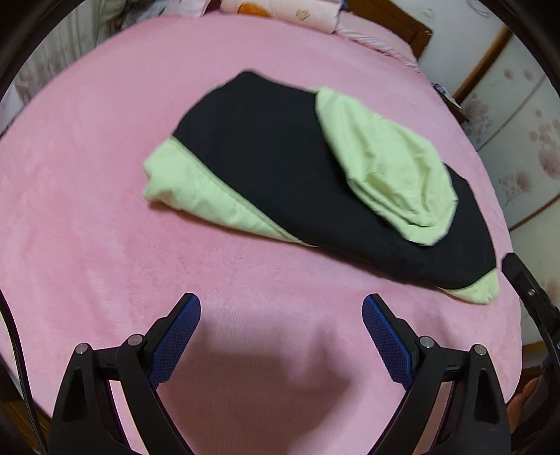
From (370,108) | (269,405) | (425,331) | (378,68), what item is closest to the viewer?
(269,405)

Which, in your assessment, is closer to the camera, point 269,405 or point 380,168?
point 269,405

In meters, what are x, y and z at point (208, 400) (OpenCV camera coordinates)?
(-0.064, 0.147, 0.144)

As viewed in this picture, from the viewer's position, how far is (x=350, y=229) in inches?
8.81

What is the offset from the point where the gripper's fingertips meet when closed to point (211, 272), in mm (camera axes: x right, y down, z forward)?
(-63, -2, 63)

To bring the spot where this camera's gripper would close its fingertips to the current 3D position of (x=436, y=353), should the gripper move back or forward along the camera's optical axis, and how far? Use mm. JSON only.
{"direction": "back", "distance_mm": 74}

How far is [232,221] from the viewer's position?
7.74 inches

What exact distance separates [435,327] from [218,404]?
0.926 ft

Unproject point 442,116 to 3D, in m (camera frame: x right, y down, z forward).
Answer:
(0.687, -0.509, 0.602)

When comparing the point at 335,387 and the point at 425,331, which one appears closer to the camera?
the point at 335,387

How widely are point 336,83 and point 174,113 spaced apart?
38.6cm

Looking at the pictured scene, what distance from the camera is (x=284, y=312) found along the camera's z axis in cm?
19.4

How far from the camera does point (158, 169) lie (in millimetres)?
187

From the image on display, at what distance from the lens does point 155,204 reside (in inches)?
8.01

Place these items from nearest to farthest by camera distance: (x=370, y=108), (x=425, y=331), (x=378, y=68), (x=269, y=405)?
(x=269, y=405), (x=425, y=331), (x=370, y=108), (x=378, y=68)

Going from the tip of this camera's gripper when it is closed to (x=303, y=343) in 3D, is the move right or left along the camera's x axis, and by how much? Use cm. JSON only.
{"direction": "right", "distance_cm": 2.4}

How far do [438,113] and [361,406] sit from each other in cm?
99.5

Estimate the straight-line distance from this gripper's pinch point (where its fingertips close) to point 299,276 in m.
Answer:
0.083

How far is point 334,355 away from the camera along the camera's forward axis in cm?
18.6

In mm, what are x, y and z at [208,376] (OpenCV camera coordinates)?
(-63, 123, 154)

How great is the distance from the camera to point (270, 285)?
0.201 m

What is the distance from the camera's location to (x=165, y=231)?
0.642 ft

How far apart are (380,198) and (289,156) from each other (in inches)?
4.69

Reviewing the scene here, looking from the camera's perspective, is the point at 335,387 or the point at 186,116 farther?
the point at 186,116

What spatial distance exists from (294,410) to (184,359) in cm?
11.3

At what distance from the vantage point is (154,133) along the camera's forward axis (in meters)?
0.241

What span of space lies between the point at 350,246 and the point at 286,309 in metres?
0.091
